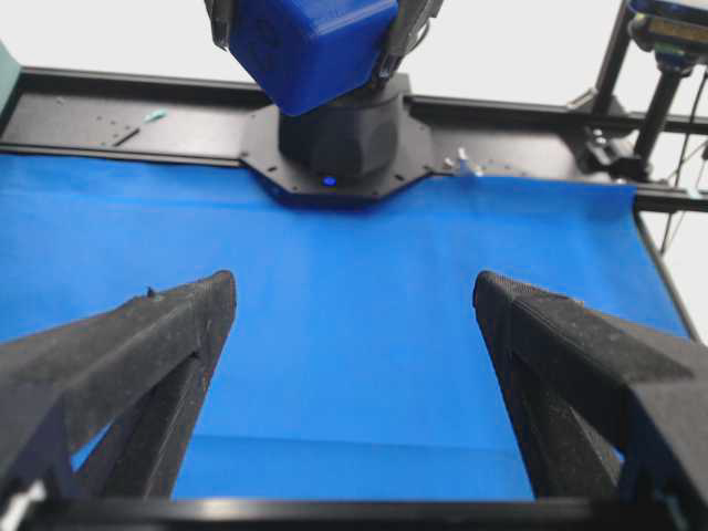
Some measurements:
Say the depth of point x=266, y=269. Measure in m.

~0.630 m

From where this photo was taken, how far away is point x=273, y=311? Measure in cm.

~59.0 cm

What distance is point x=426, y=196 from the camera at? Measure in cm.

~72.5 cm

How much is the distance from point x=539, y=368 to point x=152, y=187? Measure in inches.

~25.1 in

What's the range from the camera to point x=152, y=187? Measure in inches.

~28.0 in

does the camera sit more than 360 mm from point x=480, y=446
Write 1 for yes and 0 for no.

1

